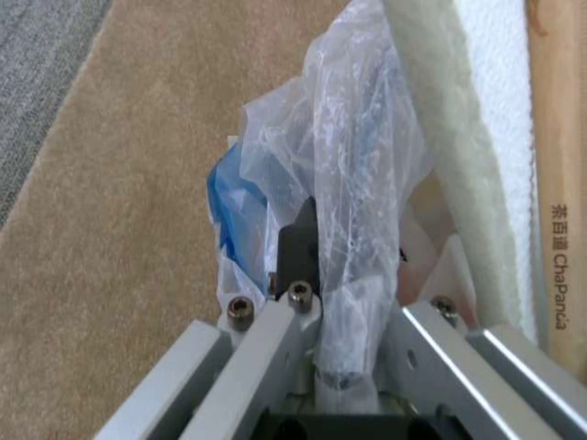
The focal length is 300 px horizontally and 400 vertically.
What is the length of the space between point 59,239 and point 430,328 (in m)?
0.468

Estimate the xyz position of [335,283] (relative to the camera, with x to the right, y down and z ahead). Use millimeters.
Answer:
(14, 15, 96)

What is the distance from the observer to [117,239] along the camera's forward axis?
412 mm

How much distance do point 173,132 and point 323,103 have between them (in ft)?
1.420

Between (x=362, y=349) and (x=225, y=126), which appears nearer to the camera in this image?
(x=362, y=349)

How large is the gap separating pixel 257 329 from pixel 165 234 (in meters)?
0.393

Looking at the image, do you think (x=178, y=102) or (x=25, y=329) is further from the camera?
(x=178, y=102)

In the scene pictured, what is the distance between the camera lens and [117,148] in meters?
0.452

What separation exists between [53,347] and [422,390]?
433 mm

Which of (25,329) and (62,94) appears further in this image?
(62,94)

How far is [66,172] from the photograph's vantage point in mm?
422

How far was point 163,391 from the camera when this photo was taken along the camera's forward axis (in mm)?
65

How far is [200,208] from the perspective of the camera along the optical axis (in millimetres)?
457

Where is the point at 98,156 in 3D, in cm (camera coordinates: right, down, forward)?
(-29.1, -7.3, 44.0)

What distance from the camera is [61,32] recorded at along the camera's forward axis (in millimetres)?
489

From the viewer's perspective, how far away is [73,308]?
373 millimetres

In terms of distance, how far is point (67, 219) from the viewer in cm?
40.3

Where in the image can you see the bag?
(342,159)
